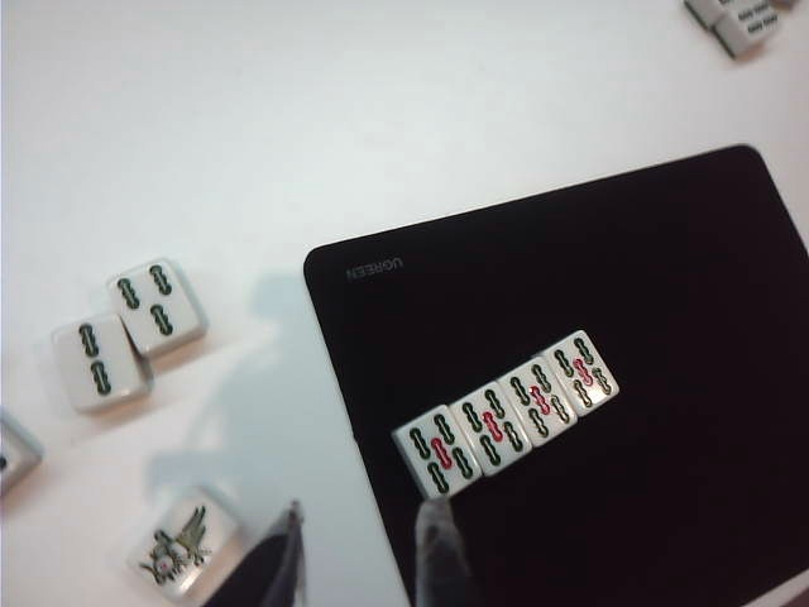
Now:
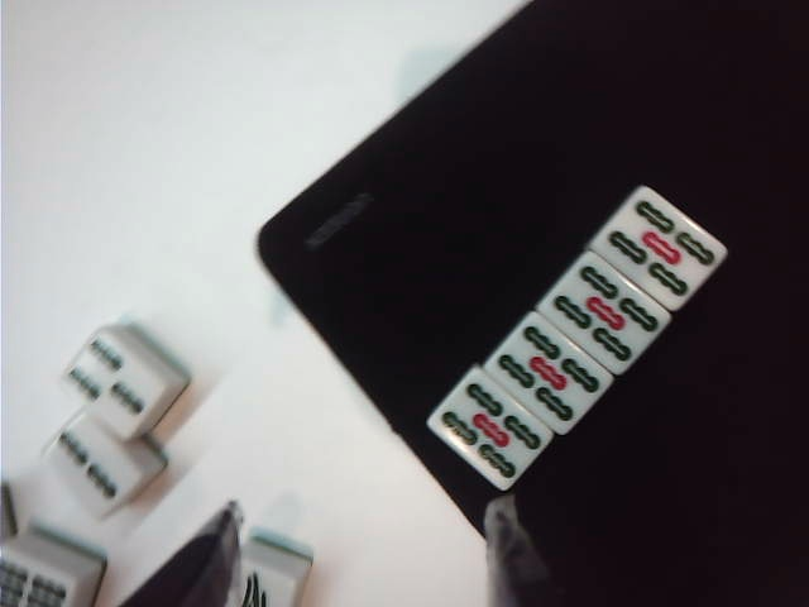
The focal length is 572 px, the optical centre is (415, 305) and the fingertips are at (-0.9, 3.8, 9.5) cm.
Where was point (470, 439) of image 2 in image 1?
[425, 454]
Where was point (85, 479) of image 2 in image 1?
[86, 370]
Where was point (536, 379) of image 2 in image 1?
[483, 428]
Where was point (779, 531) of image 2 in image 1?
out of view
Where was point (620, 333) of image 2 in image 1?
[545, 417]
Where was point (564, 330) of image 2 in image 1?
[511, 401]
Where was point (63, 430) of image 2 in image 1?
[87, 322]
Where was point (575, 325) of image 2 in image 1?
[519, 400]
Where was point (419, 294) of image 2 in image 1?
[413, 342]
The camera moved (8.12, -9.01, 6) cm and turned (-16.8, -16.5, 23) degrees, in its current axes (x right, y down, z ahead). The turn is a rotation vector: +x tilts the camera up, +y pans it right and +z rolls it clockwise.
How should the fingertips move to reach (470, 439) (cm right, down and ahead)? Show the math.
Same point in image 1: (425, 454)
Lens distortion: small
Without the rotation = (425, 454) rotated by (16.8, 16.5, -23) degrees = (616, 240)
Shift in y = 240 - 439 = -199 px
Pixels from centre = 240 - 305 = -65 px
Depth = (focal length * move down - pixels from centre * move ahead) / shift = (572 * (-9.01) - (-65) * 6) / (-199) = (-5153.72 - (-390)) / (-199) = -4763.72 / (-199) = 23.9 cm
Right of the camera = (x - centre x) * depth / focal length = (470 - 415) * 23.9 / 572 = 2.3 cm
Down from the camera = (y - centre y) * depth / focal length = (439 - 305) * 23.9 / 572 = 5.6 cm
From the fingertips = (right, down, depth) - fingertips = (2.3, 5.6, 23.9) - (-0.9, 3.8, 9.5) = (3.2, 1.8, 14.4) cm
Would closing now pinch that exact spot? no
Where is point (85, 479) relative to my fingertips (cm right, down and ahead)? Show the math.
Same point in image 1: (86, 370)
Lens distortion: small
Without the rotation = (86, 370) rotated by (16.8, 16.5, -23) degrees = (292, 285)
Shift in x = 292 - 85 = 207 px
Pixels from centre = 292 - 415 = -123 px
Depth = (focal length * move right - pixels from centre * move ahead) / shift = (572 * 8.12 - (-123) * 6) / 207 = (4644.64 - (-738)) / 207 = 5382.64 / 207 = 26.0 cm
Right of the camera = (x - centre x) * depth / focal length = (85 - 415) * 26.0 / 572 = -15.0 cm
Down from the camera = (y - centre y) * depth / focal length = (479 - 305) * 26.0 / 572 = 7.9 cm
From the fingertips = (right, down, depth) - fingertips = (-15.0, 7.9, 26.0) - (-0.9, 3.8, 9.5) = (-14.1, 4.1, 16.5) cm
Would closing now pinch that exact spot? no
